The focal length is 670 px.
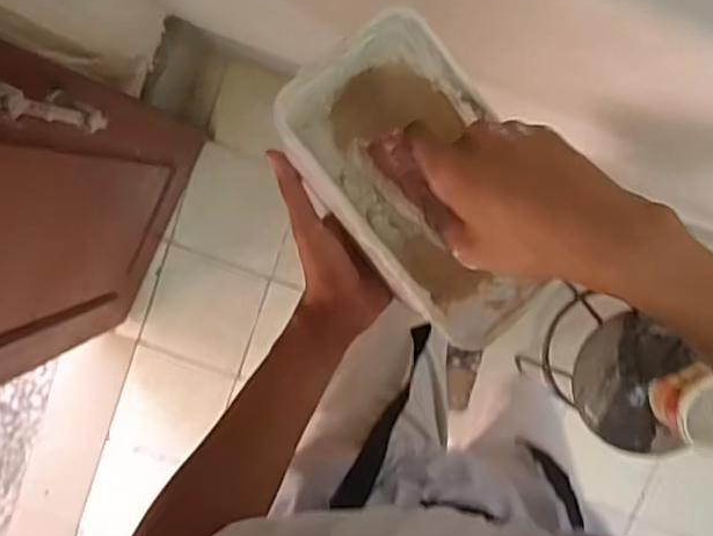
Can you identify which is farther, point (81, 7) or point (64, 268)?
point (64, 268)

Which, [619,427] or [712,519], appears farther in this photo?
[712,519]

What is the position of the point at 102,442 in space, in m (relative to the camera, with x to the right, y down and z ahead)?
(-0.724, 0.498, 1.901)

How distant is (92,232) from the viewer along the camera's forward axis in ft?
4.523

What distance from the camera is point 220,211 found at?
1.875 meters

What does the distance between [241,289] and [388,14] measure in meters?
1.631

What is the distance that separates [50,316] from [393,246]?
106.2 cm

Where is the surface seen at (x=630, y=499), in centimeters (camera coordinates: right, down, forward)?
(75.9, 64.2, 185.5)

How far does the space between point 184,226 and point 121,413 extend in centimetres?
56.2

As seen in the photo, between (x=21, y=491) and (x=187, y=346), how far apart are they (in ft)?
2.136

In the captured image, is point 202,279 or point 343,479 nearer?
point 343,479

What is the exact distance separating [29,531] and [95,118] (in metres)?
1.510

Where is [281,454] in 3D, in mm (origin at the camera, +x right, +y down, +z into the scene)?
(-56, 139, 500)

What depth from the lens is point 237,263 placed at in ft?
6.397

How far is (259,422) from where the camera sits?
498mm

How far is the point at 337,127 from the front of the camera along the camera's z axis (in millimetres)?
515

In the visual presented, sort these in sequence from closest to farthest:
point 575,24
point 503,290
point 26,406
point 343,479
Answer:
1. point 503,290
2. point 343,479
3. point 575,24
4. point 26,406

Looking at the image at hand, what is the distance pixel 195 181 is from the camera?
1.813 m

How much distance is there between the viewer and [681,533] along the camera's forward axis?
5.854ft

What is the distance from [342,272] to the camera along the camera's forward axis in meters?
0.516

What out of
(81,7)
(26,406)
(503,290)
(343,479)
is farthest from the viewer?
(26,406)

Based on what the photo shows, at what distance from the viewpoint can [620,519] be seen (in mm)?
1873

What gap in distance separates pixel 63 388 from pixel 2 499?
0.433 m
